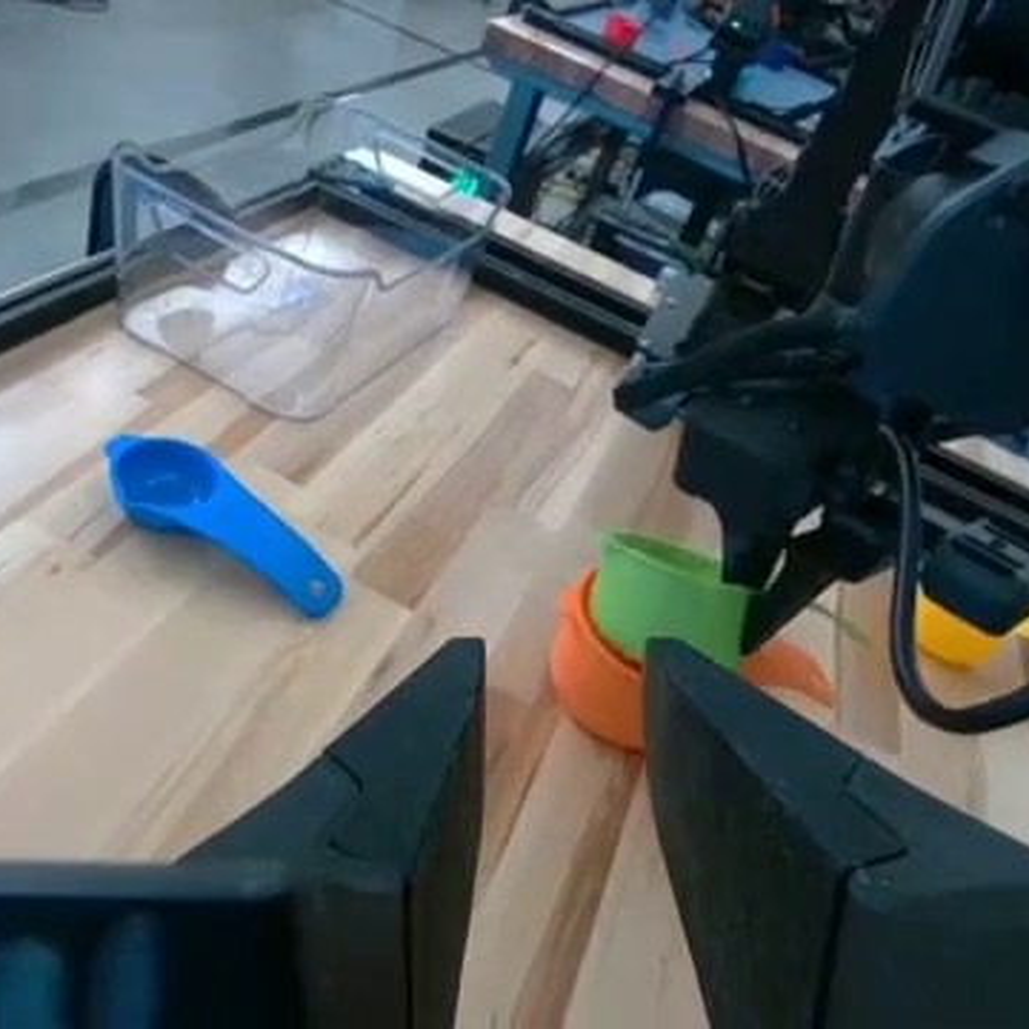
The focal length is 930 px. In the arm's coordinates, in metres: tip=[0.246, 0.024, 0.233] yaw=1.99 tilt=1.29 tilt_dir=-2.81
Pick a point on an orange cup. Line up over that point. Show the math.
Orange cup: pixel (595, 681)
Going straight down, the gripper lands: below the picture
Gap right in the picture ≈ 0.104 m
Gap up in the picture ≈ 0.219 m
Picture right, in the arm's axes = (cos(yaw), sin(yaw)) = (cos(1.99), sin(1.99)) = (-0.407, 0.913)
Picture up, in the arm's axes = (-sin(yaw), cos(yaw)) = (-0.913, -0.407)
Move = gap right × picture right + gap up × picture up = 0.104 × (-0.407, 0.913) + 0.219 × (-0.913, -0.407) = (-0.242, 0.006) m
New position = tip + move = (0.246, 0.024) + (-0.242, 0.006) = (0.004, 0.030) m
Distance to move = √((-0.242)² + 0.006²) = 0.242 m
Lined up before the move (within 0.02 m)? 0.242 ≥ 0.02, so no
